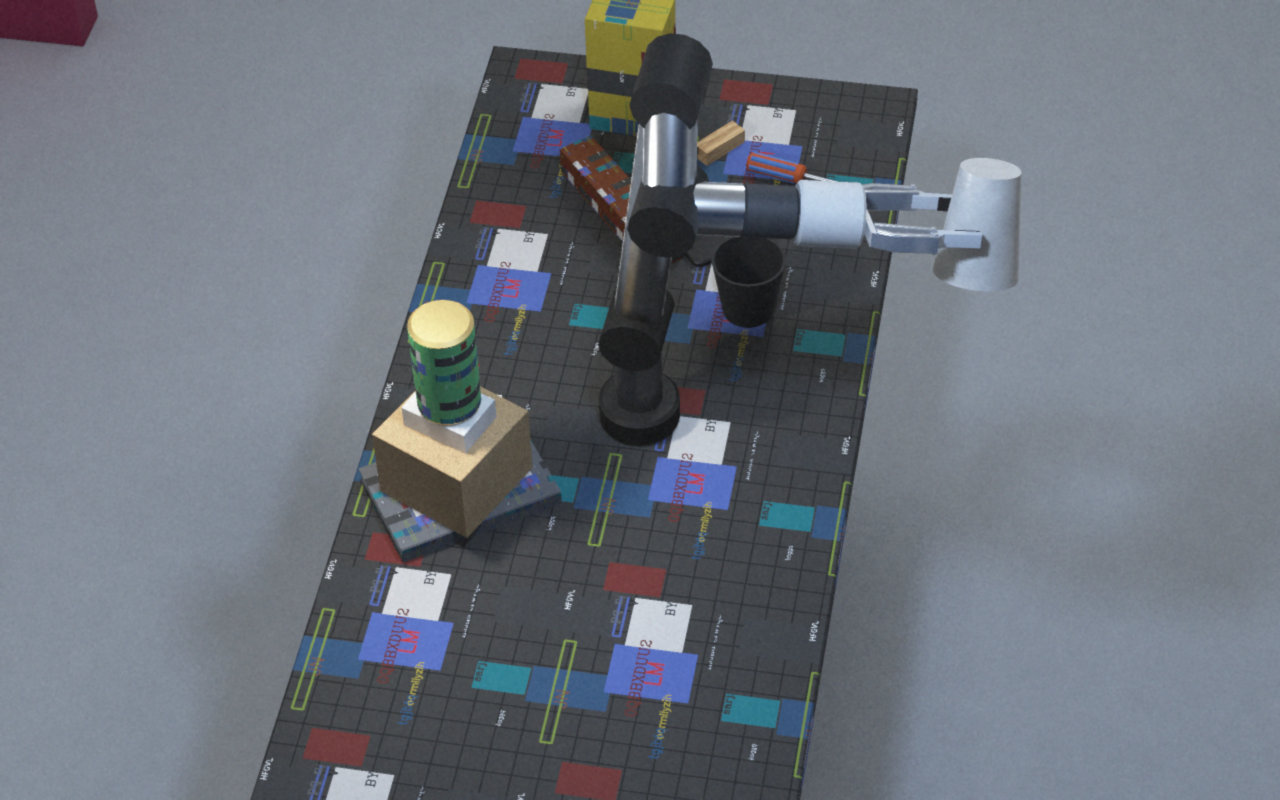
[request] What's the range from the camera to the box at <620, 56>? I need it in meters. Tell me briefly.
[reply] It's 3.26 m away.
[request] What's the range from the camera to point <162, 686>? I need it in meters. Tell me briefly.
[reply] It's 3.59 m away.
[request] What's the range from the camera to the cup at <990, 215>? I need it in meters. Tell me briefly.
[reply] It's 2.69 m away.
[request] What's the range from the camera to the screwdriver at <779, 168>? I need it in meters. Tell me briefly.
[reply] It's 3.27 m away.
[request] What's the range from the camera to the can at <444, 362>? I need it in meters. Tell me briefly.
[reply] It's 2.78 m away.
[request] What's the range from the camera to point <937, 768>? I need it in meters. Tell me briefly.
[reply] It's 3.48 m away.
